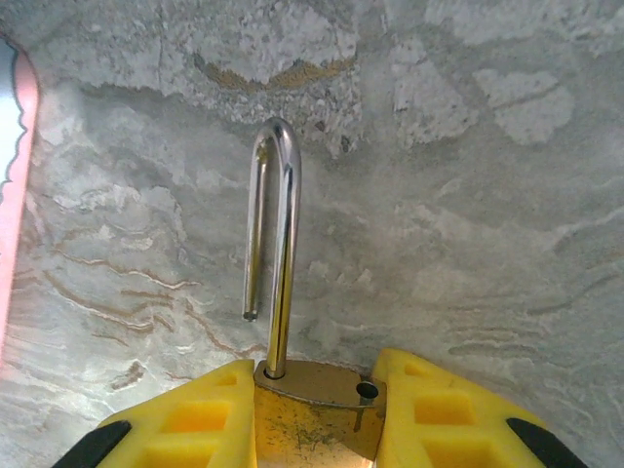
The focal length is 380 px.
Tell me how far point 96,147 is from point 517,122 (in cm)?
11.0

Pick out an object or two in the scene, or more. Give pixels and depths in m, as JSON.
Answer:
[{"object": "brass padlock", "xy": [317, 419], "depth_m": 0.075}]

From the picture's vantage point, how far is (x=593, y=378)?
0.075 m

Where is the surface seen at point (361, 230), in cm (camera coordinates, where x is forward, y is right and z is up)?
(8.6, 1.1, 0.1)

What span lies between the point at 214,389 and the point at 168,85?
0.240ft

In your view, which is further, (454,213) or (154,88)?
(154,88)

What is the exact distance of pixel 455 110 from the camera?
0.071 meters

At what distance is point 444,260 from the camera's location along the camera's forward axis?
3.16 inches

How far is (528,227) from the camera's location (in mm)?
72

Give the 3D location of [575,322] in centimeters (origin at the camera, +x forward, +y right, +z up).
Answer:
(7.3, 5.1, -1.7)

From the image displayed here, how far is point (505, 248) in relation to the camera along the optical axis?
0.245 feet

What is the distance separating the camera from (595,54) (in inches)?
2.40

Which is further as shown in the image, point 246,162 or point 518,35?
point 246,162

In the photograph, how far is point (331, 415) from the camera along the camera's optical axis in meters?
0.074

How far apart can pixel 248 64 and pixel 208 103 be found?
0.014 metres

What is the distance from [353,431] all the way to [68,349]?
5.08 inches

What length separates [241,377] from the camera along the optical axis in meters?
0.081
